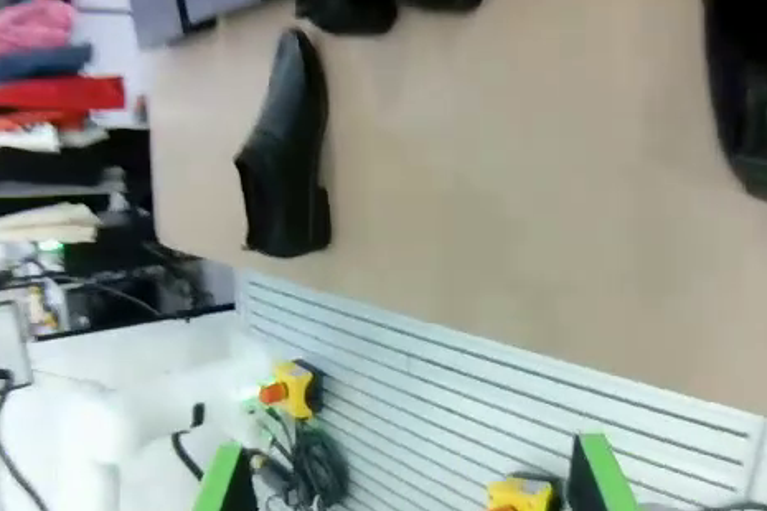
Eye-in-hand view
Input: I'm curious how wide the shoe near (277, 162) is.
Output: approx. 9.1 centimeters
